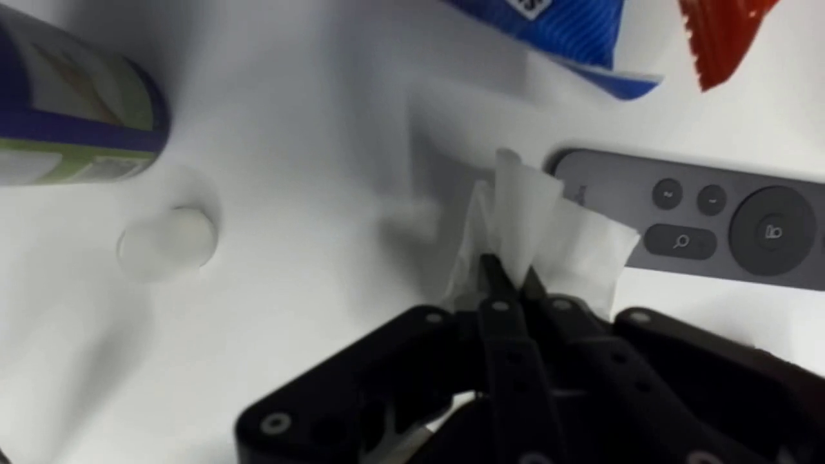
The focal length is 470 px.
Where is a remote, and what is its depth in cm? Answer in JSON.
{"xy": [683, 216], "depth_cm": 20.1}
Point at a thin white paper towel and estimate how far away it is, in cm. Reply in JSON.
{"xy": [574, 249], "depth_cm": 16.8}
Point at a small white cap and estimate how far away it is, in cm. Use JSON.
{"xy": [168, 243], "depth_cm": 16.4}
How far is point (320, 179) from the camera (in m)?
0.197
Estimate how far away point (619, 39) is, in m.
0.195
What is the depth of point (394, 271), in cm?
20.4
